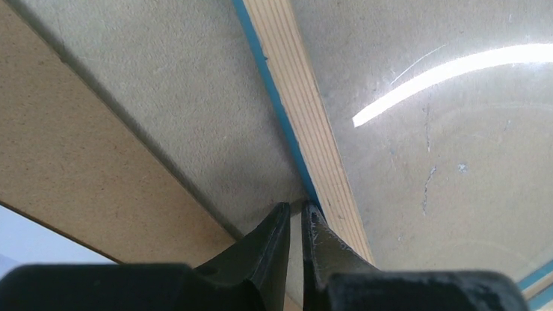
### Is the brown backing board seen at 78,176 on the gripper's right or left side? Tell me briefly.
Left, I think.

